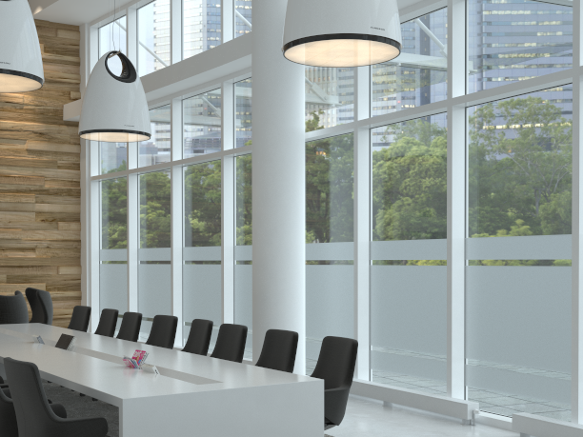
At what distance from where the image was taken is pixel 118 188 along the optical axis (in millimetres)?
15743

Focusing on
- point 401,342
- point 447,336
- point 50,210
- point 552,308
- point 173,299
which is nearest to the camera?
point 552,308

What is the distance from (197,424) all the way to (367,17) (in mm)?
2964

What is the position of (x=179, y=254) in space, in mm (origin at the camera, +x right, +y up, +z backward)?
(-1835, -597, -13819)

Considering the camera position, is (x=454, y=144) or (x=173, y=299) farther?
(x=173, y=299)

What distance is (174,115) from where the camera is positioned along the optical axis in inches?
546

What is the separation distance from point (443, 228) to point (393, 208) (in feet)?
2.81

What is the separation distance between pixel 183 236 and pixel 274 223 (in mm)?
3974

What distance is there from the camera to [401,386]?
935 centimetres

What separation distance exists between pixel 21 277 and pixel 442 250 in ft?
31.7

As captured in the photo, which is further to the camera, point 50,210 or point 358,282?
point 50,210

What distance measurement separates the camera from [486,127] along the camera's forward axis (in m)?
8.39

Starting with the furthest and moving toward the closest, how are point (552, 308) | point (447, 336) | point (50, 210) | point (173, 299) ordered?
point (50, 210) → point (173, 299) → point (447, 336) → point (552, 308)

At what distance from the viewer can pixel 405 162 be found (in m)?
9.43

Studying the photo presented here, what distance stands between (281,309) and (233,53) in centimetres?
371

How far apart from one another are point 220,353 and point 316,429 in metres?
2.32

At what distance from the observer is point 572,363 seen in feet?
23.4

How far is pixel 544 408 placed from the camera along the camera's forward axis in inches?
299

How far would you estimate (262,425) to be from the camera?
18.2 feet

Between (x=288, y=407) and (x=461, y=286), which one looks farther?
(x=461, y=286)

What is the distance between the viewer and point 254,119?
34.2 ft

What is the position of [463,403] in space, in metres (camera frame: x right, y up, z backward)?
(1.64, -1.76, -7.98)

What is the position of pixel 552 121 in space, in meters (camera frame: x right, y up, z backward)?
(2.33, 0.86, -7.67)
